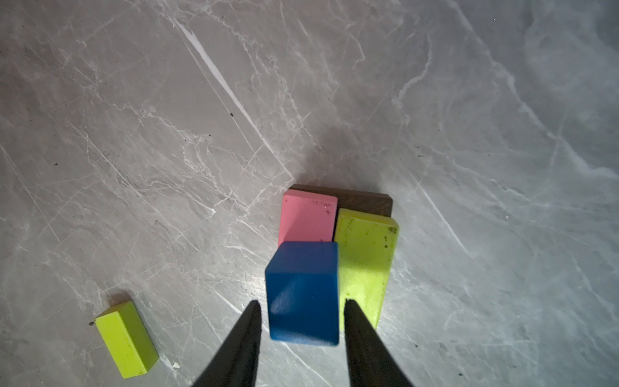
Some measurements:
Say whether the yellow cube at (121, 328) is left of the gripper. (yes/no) yes
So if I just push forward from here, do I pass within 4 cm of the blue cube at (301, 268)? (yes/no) yes
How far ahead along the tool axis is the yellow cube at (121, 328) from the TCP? around 5.8 cm
